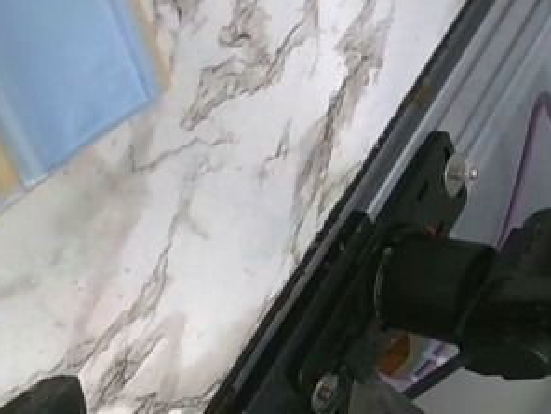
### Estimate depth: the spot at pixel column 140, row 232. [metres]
I'd estimate 0.307 metres.

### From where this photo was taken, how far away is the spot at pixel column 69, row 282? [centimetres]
Maybe 28.2 centimetres.

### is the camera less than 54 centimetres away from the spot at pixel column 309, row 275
yes

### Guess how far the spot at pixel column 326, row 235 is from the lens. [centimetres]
It's roughly 41.4 centimetres from the lens.

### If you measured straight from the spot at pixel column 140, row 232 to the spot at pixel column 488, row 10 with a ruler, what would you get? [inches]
approx 13.1 inches

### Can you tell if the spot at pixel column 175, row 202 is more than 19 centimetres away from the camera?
yes

